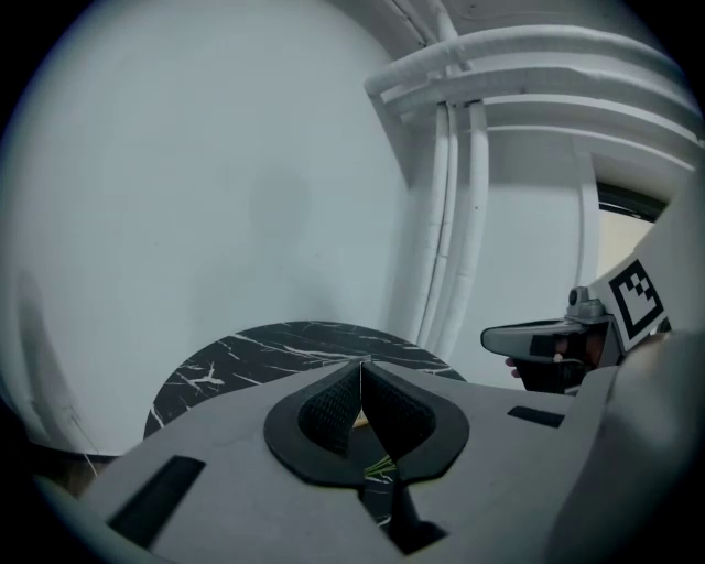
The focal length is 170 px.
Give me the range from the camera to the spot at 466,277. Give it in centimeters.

around 64.0cm

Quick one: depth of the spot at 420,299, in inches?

around 31.5in

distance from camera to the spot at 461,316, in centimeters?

around 67.1cm

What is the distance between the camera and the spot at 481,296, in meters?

around 0.752m

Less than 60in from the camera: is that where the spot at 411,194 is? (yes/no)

yes

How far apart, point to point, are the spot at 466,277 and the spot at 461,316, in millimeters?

around 181mm

